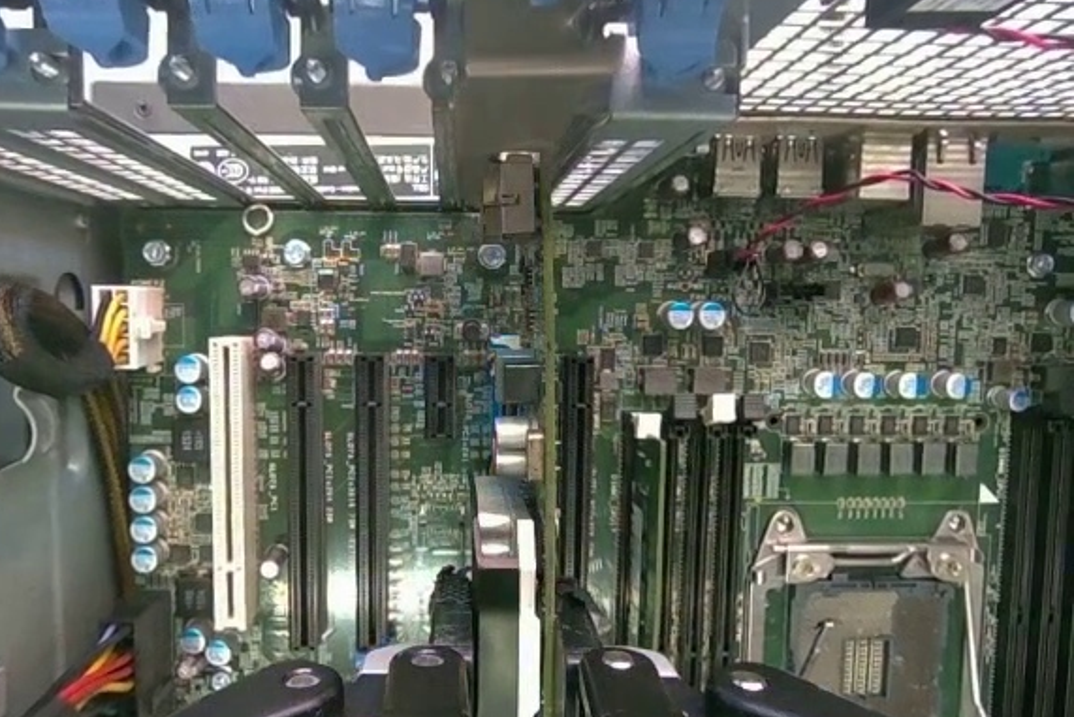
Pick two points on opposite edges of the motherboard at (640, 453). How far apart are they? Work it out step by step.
Real span ≈ 27.7 cm
Edges: (133, 421), (1019, 477)
Span in pixels = √((1019 − 133)² + (477 − 421)²) = 888 px
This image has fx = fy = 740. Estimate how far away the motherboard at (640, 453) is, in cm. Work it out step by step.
Distance from the camera = focal length × real span ÷ span in pixels = 740 × 27.7 ÷ 888 = 23.1 cm
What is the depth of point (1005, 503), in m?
0.235
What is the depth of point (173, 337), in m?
0.222
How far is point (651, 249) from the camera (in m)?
0.224
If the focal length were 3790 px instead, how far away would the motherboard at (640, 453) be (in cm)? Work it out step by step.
Distance from the camera = focal length × real span ÷ span in pixels = 3790 × 27.7 ÷ 888 = 118.2 cm
